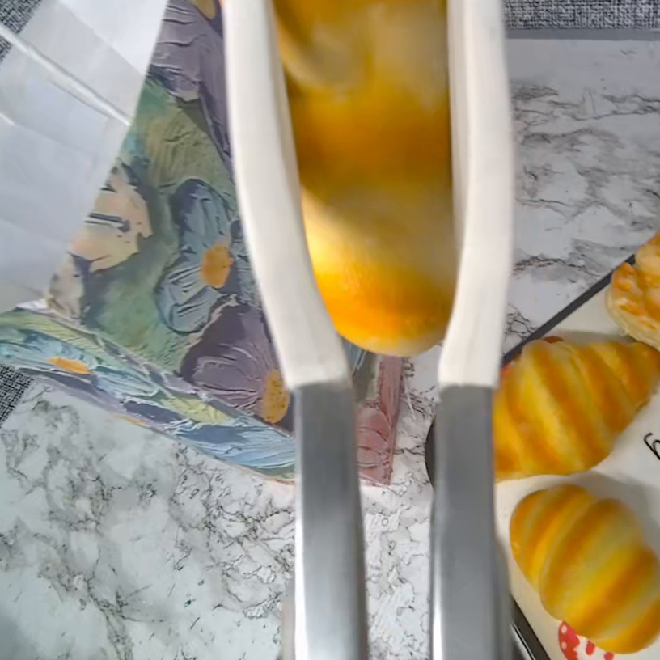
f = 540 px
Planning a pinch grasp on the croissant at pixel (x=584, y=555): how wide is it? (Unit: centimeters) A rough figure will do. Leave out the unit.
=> 6
